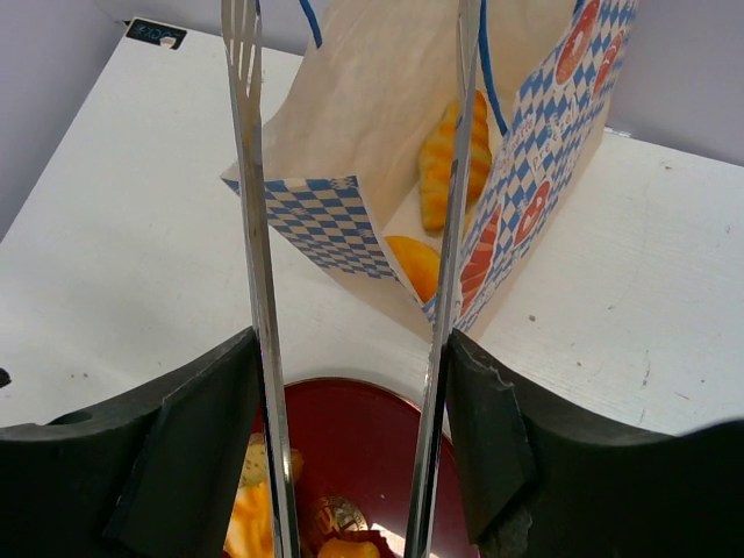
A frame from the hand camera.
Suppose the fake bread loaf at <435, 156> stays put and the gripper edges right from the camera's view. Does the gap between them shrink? Yes
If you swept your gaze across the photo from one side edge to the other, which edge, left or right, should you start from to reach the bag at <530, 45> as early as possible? Right
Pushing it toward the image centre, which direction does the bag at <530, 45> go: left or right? Left
